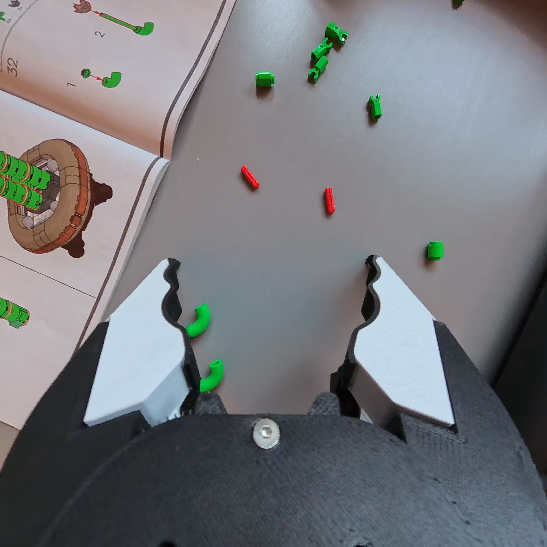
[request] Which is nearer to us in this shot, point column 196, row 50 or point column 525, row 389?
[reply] Going with point column 525, row 389.
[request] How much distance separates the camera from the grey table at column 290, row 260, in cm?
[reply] 14.6 centimeters or so.
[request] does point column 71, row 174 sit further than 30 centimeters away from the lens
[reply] no
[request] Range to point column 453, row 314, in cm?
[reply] 14.4 centimeters or so.
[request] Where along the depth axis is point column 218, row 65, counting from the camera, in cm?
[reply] I'd say 14.8 centimeters.
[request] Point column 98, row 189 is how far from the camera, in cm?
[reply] It's roughly 14.4 centimeters from the lens.
